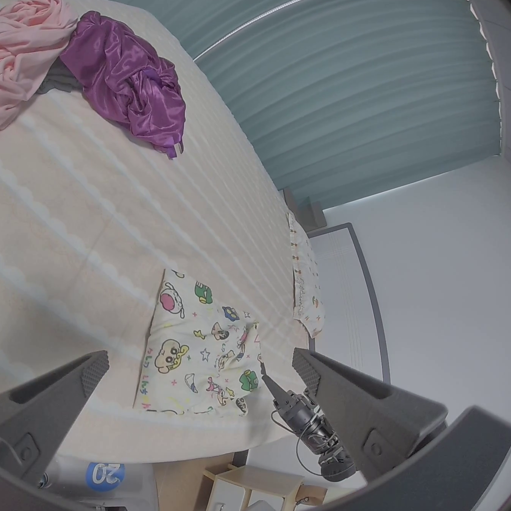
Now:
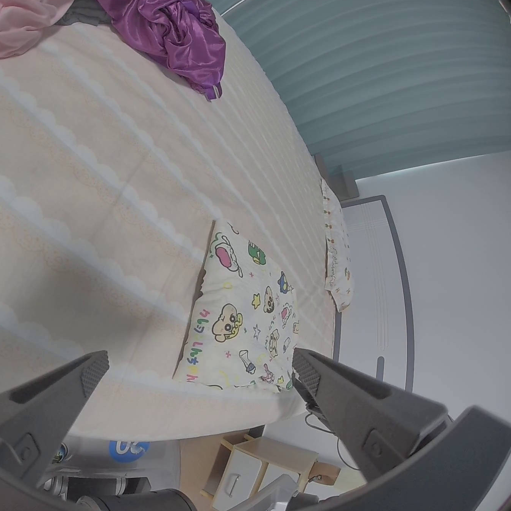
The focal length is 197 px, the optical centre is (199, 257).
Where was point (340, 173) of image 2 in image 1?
[309, 205]
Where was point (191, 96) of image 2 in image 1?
[153, 157]
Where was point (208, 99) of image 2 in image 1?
[170, 157]
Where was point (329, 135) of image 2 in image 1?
[296, 170]
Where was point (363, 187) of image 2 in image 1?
[330, 217]
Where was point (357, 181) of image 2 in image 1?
[324, 211]
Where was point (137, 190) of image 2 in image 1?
[100, 254]
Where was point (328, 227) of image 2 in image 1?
[295, 259]
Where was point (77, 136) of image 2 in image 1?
[50, 211]
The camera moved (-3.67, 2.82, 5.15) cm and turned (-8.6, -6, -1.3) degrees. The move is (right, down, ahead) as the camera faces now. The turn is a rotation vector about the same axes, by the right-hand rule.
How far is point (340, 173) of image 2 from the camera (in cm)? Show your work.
Match in image 1: (309, 205)
Lens distortion: too large to triangulate
Estimated depth ≈ 146.9 cm
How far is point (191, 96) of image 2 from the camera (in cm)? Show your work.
Match in image 1: (153, 157)
Lens distortion: too large to triangulate
Estimated depth ≈ 29.2 cm
